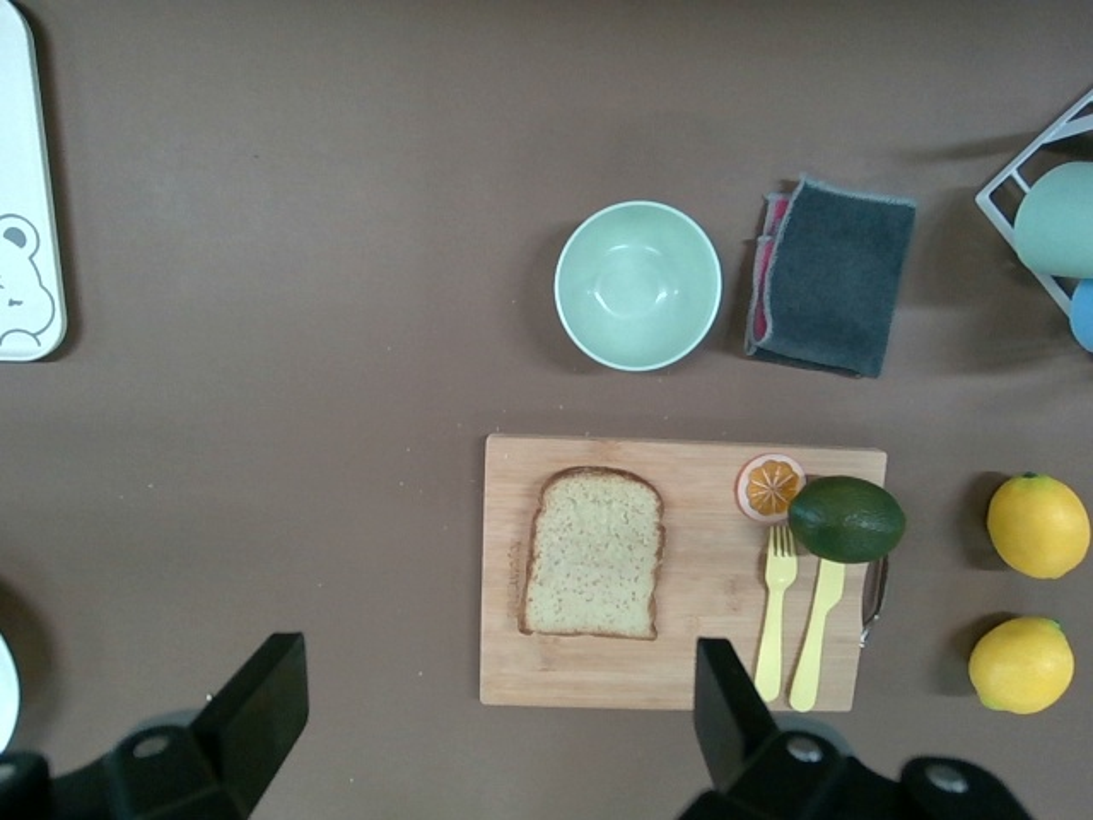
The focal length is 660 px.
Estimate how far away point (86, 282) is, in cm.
51.4
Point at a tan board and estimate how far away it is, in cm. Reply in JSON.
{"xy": [711, 593], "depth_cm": 55.6}
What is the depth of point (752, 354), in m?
0.519
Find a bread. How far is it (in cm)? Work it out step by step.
Location: (598, 530)
Edges: (586, 634), (600, 467)
Size in pixels = √((600 - 586)² + (634 - 467)²) = 168 px
True size ≈ 14.5 cm
Depth = focal length × true size / size in pixels = 660 × 14.5 / 168 = 57.0 cm
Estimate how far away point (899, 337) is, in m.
0.533
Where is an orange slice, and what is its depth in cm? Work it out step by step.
Location: (772, 479)
Edges: (749, 517), (784, 456)
Size in pixels = √((784 - 749)² + (517 - 456)²) = 70 px
True size ≈ 5.7 cm
Depth = focal length × true size / size in pixels = 660 × 5.7 / 70 = 53.7 cm
